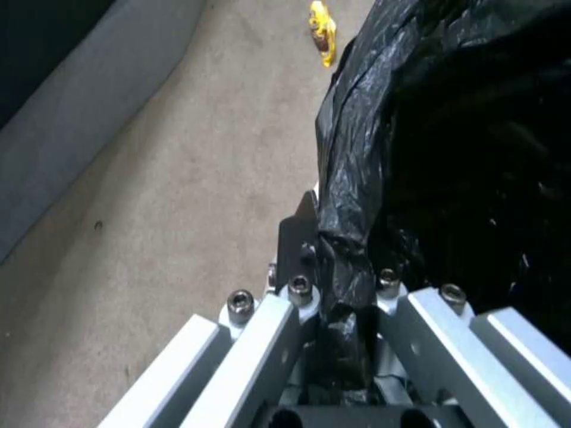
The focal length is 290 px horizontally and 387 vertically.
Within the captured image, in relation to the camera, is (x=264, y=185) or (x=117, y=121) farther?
(x=117, y=121)

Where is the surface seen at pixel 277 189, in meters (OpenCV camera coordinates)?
(-0.015, -0.043, 0.586)

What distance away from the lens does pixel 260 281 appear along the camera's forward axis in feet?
1.641

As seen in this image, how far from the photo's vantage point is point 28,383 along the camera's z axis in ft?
1.532

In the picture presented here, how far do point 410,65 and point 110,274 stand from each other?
0.584 metres

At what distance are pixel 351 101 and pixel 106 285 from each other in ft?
1.848

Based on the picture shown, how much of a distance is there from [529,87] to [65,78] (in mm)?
706

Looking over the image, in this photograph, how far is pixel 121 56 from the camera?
2.164 ft

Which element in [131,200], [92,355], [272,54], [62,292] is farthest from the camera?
[272,54]

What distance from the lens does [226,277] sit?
51.0cm

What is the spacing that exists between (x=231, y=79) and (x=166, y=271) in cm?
43.9

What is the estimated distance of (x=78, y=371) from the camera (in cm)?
46.7

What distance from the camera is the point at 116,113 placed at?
0.703 meters

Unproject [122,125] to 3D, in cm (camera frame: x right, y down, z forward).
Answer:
(-41.2, -17.7, 73.4)

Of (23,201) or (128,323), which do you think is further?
(23,201)

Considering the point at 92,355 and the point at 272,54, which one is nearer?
the point at 92,355

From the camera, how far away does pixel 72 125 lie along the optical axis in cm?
61.1

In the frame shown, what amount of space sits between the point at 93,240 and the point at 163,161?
0.624ft

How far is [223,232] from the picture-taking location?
555mm

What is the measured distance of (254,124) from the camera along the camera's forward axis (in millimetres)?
685

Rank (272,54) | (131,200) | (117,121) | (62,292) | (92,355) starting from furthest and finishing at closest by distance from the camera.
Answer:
(272,54) > (117,121) > (131,200) > (62,292) > (92,355)

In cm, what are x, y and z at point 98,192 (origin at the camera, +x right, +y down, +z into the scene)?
(-41.9, -4.3, 64.8)

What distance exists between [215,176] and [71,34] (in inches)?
13.06
